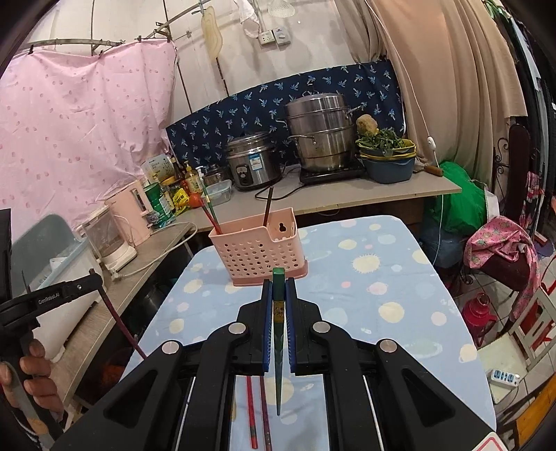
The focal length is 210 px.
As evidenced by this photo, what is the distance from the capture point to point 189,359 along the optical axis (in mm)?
61

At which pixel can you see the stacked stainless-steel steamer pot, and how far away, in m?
[321,133], 0.761 m

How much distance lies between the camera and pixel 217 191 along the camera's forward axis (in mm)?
957

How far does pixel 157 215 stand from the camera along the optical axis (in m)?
0.90

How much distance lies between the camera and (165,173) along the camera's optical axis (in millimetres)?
1199

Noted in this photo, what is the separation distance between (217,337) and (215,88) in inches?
57.96

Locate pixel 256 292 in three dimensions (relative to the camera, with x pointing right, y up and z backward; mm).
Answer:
(-52, -135, -476)

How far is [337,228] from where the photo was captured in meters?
0.61

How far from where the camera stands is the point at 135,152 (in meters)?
0.97

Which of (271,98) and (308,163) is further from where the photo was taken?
(271,98)

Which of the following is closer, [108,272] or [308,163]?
[108,272]

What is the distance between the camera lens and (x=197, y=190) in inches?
46.01

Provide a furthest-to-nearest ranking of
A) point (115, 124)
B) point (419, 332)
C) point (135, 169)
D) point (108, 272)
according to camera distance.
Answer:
point (135, 169) → point (115, 124) → point (108, 272) → point (419, 332)

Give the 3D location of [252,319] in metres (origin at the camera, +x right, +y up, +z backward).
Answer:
(-0.011, -0.035, -0.083)

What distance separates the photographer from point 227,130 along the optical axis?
1166 millimetres

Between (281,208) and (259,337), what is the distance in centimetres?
70.9

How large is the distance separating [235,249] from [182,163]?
44.89 inches

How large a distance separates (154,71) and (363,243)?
4.879 ft
